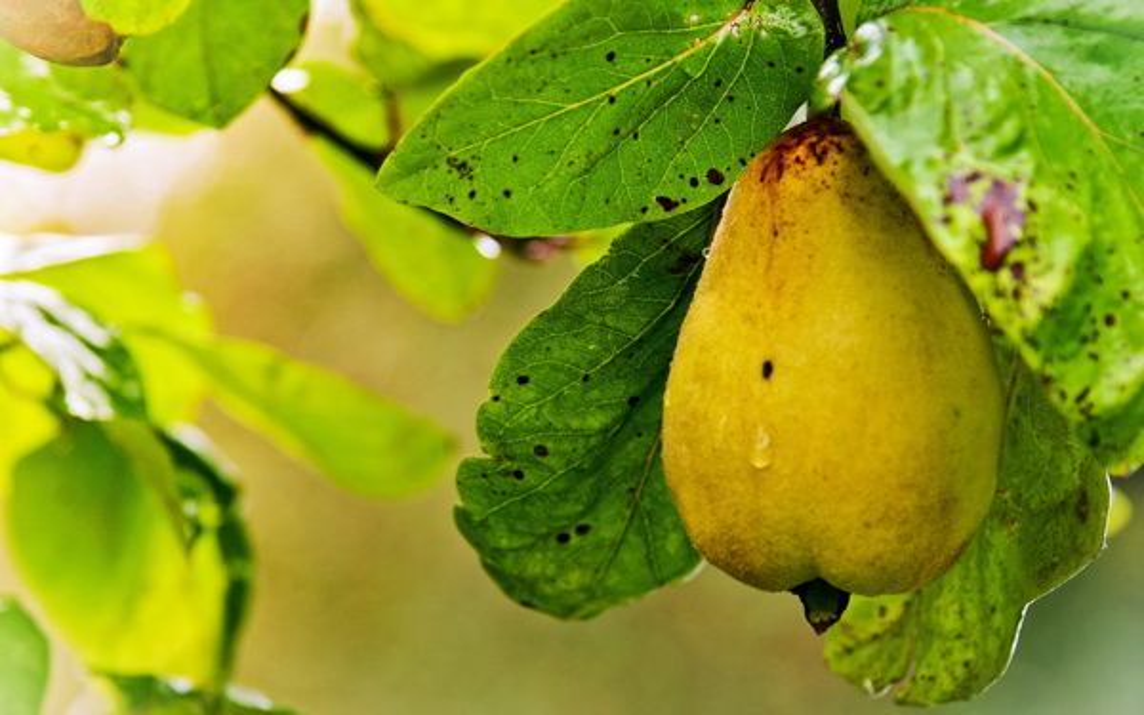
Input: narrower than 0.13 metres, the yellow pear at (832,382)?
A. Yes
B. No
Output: A
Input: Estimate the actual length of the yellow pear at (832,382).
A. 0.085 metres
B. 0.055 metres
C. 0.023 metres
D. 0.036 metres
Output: A
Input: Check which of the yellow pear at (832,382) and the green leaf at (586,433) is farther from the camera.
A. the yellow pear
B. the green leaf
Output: B
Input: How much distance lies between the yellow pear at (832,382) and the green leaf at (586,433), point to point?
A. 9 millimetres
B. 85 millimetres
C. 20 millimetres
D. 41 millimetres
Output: B
